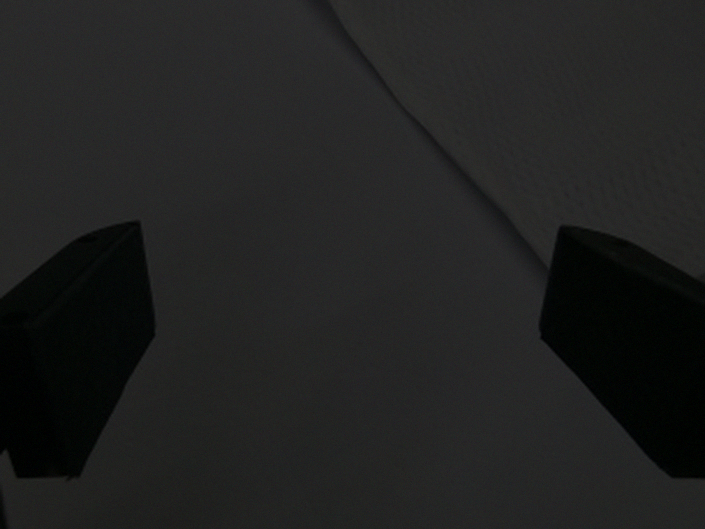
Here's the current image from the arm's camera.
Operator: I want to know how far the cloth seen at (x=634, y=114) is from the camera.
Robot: The camera is 0.268 m from the cloth seen at (x=634, y=114).
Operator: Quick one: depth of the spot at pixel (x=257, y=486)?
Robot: Somewhere near 0.148 m.
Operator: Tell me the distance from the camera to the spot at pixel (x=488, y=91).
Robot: Roughly 0.261 m.
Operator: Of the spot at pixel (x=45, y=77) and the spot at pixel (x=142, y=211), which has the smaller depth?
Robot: The spot at pixel (x=142, y=211) sits closer.
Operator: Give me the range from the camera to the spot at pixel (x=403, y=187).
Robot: Roughly 0.218 m.
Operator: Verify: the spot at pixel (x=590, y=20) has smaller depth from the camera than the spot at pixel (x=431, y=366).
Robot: Nope.
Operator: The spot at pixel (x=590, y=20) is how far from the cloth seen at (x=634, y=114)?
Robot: roughly 0.083 m
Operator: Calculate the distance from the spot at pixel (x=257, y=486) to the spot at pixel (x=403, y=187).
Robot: Around 0.132 m, point to point.
